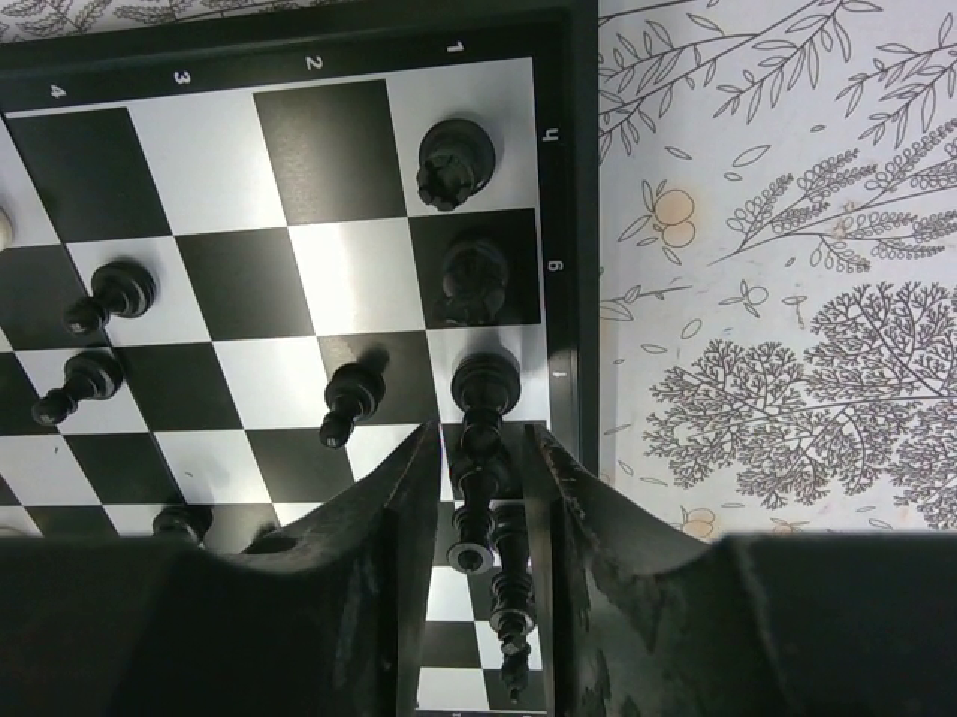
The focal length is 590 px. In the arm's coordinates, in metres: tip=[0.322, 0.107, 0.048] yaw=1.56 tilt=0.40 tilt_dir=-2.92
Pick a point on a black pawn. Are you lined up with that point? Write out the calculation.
Black pawn: pixel (124, 287)
Where the gripper would land: (477, 440)
Offset right in the image ≈ -0.095 m
Offset up in the image ≈ 0.034 m
Image right, in the arm's axes = (cos(yaw), sin(yaw)) = (cos(1.56), sin(1.56)) = (0.011, 1.000)
Image up, in the arm's axes = (-sin(yaw), cos(yaw)) = (-1.000, 0.011)
Move = offset right · image right + offset up · image up = -0.095 · (0.011, 1.000) + 0.034 · (-1.000, 0.011) = (-0.035, -0.095) m
New position = tip + move = (0.322, 0.107) + (-0.035, -0.095) = (0.287, 0.012) m
Length of the move = √((-0.035)² + (-0.095)²) = 0.101 m
Lined up (within 0.02 m)? 0.101 ≥ 0.02, so no
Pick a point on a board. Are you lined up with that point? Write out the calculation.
Board: pixel (241, 160)
Where the gripper would land: (477, 440)
Offset right in the image ≈ -0.059 m
Offset up in the image ≈ 0.065 m
Image right, in the arm's axes = (cos(yaw), sin(yaw)) = (cos(1.56), sin(1.56)) = (0.011, 1.000)
Image up, in the arm's axes = (-sin(yaw), cos(yaw)) = (-1.000, 0.011)
Move = offset right · image right + offset up · image up = -0.059 · (0.011, 1.000) + 0.065 · (-1.000, 0.011) = (-0.066, -0.058) m
New position = tip + move = (0.322, 0.107) + (-0.066, -0.058) = (0.256, 0.049) m
Length of the move = √((-0.066)² + (-0.058)²) = 0.088 m
Lined up (within 0.02 m)? 0.088 ≥ 0.02, so no
